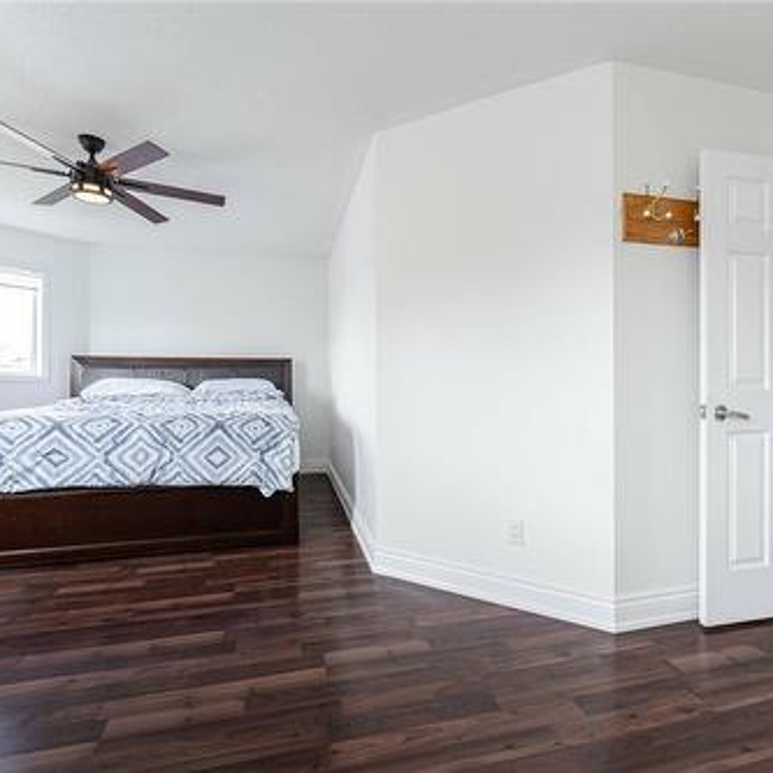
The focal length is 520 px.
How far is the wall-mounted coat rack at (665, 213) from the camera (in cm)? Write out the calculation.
Edges: (620, 217), (699, 217)
Real span ≈ 33.6 cm
Span in pixels = 699 − 620 = 79 px
Distance from the camera = focal length × real span / span in pixels = 520 × 33.6 / 79 = 221.2 cm
